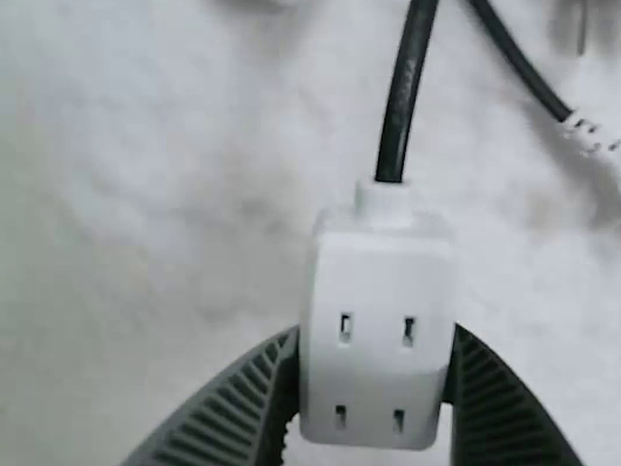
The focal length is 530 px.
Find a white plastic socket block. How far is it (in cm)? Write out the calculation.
Position in the image: (376, 328)
Edges: (369, 446), (387, 184)
Span in the image = √((387 − 369)² + (446 − 184)²) = 263 px
Actual span ≈ 5.2 cm
Depth = focal length × actual span ÷ span in the image = 530 × 5.2 ÷ 263 = 10.5 cm
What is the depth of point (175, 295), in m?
0.173
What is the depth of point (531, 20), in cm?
13.5
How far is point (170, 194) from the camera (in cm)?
16.1
